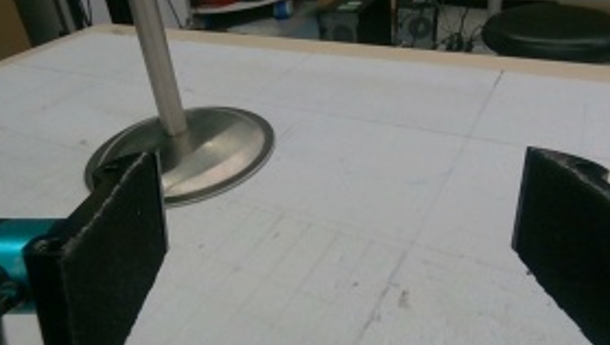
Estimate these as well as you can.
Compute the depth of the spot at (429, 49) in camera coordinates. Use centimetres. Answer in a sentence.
From where the picture was taken, the spot at (429, 49) is about 186.7 cm away.
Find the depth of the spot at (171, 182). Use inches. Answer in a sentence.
The estimated depth of the spot at (171, 182) from the camera is 12.8 in.
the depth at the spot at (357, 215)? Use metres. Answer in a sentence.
From the viewpoint of this photo, the spot at (357, 215) is 0.287 m away.
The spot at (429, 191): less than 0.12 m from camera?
No
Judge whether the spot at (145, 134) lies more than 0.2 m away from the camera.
Yes
